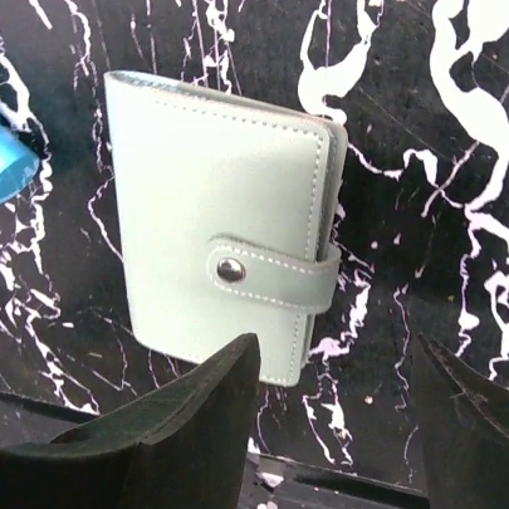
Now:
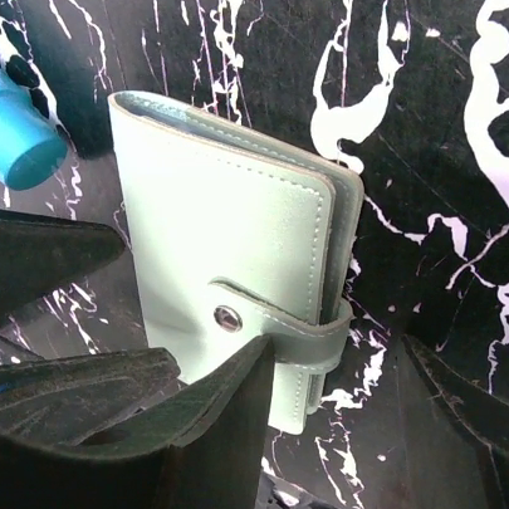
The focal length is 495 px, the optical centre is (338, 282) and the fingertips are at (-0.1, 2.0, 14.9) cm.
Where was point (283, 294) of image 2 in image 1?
[283, 238]
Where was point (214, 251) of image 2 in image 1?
[214, 208]
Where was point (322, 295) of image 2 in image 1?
[319, 234]
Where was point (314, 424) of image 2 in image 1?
[304, 379]
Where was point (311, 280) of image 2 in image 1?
[310, 220]
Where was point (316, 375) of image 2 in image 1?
[313, 314]
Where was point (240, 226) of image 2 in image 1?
[243, 177]
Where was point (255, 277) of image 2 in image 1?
[257, 225]
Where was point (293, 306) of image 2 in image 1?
[293, 247]
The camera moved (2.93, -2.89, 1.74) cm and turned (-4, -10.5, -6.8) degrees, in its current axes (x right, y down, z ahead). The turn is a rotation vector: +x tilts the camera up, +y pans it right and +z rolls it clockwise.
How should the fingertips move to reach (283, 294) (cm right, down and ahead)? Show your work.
Match in image 1: (283, 238)
Lens distortion: small
Without the rotation = (283, 238) rotated by (4, 10.5, 6.8) degrees = (381, 202)
Shift in x = 381 - 283 = 98 px
Pixels from centre = 381 - 338 = 43 px
Depth = (focal length * move right - pixels from centre * move ahead) / shift = (495 * 2.93 - 43 * 1.74) / 98 = (1450.35 - 74.82) / 98 = 1375.53 / 98 = 14.0 cm
Right of the camera = (x - centre x) * depth / focal length = (283 - 338) * 14.0 / 495 = -1.6 cm
Down from the camera = (y - centre y) * depth / focal length = (294 - 282) * 14.0 / 495 = 0.3 cm
Offset = (right, down, depth) - fingertips = (-1.6, 0.3, 14.0) - (-0.1, 2.0, 14.9) = (-1.5, -1.7, -0.9) cm
Would closing now pinch that exact spot? maybe
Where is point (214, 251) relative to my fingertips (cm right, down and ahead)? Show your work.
Match in image 1: (214, 208)
Lens distortion: small
Without the rotation = (214, 208) rotated by (4, 10.5, 6.8) degrees = (317, 166)
Shift in x = 317 - 214 = 103 px
Pixels from centre = 317 - 338 = -21 px
Depth = (focal length * move right - pixels from centre * move ahead) / shift = (495 * 2.93 - (-21) * 1.74) / 103 = (1450.35 - (-36.54)) / 103 = 1486.89 / 103 = 14.4 cm
Right of the camera = (x - centre x) * depth / focal length = (214 - 338) * 14.4 / 495 = -3.6 cm
Down from the camera = (y - centre y) * depth / focal length = (251 - 282) * 14.4 / 495 = -0.9 cm
Offset = (right, down, depth) - fingertips = (-3.6, -0.9, 14.4) - (-0.1, 2.0, 14.9) = (-3.5, -2.9, -0.5) cm
Would closing now pinch that exact spot? no
